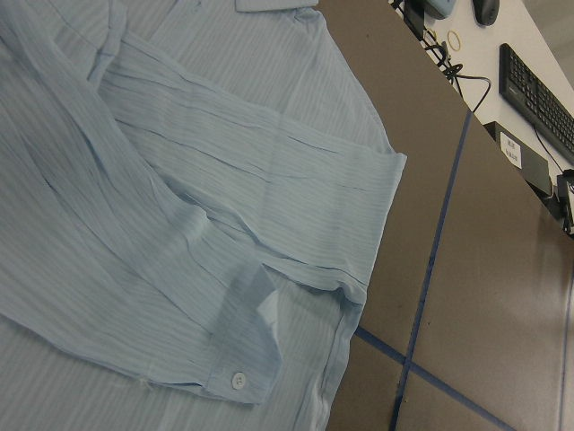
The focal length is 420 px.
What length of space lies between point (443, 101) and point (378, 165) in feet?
0.657

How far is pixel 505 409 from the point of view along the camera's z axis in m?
0.577

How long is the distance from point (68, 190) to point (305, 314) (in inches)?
8.65

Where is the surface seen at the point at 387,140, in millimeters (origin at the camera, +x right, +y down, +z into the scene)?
(119, -92, 498)

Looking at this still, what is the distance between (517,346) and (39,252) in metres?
0.641

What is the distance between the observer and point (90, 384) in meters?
0.267

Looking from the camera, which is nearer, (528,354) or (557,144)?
(528,354)

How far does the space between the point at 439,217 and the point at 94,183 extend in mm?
424

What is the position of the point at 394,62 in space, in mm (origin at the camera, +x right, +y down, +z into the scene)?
(136, -199, 533)

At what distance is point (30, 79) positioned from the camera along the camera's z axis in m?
0.262

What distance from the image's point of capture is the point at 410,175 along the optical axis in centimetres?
52.0

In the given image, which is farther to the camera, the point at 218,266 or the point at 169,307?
the point at 218,266

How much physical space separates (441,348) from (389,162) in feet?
0.769

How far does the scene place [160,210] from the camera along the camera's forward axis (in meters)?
0.310

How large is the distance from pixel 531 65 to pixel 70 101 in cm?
119.2

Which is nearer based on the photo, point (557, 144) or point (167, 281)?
point (167, 281)

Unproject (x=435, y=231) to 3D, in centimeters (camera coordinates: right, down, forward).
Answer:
(19.0, 1.7, 53.5)

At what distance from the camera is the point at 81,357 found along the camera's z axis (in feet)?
0.869

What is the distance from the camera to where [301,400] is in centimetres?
36.4

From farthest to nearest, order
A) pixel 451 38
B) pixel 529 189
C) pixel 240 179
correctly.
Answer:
1. pixel 451 38
2. pixel 529 189
3. pixel 240 179

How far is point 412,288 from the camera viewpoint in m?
0.489

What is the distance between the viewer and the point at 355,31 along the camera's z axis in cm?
49.3

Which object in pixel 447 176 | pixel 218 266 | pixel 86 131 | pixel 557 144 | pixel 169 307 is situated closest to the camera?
pixel 86 131
